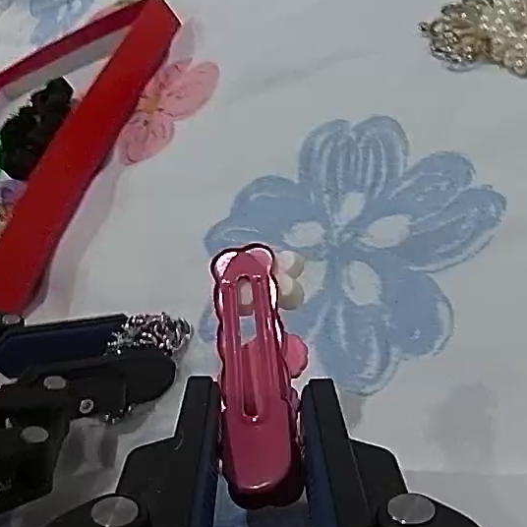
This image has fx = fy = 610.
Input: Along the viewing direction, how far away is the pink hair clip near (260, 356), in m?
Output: Somewhere near 0.127 metres.
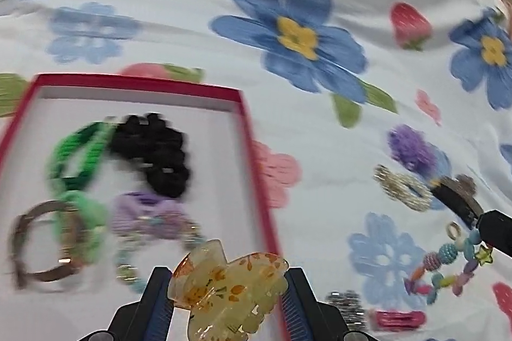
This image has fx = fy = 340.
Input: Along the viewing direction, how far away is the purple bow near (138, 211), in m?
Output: Somewhere near 0.235 metres.
